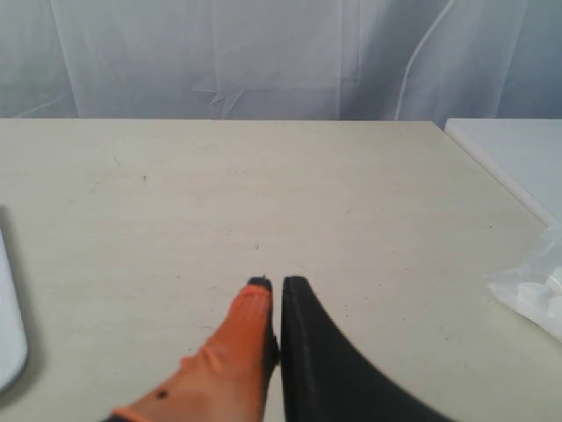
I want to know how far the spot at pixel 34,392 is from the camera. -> The spot at pixel 34,392 lies at roughly 28.3 centimetres from the camera.
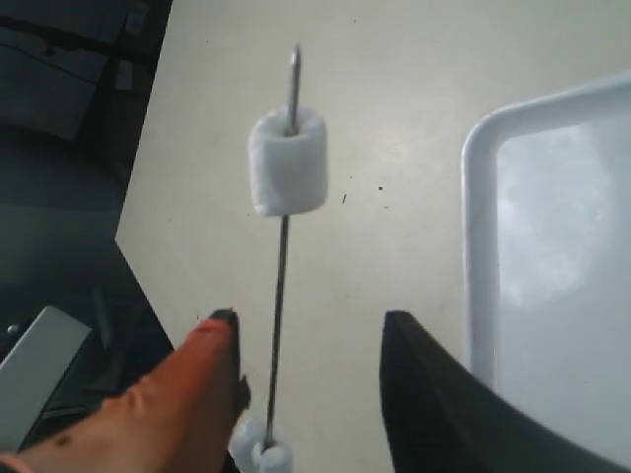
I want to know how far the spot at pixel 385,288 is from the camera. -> The spot at pixel 385,288 lies at roughly 35.8 centimetres from the camera.
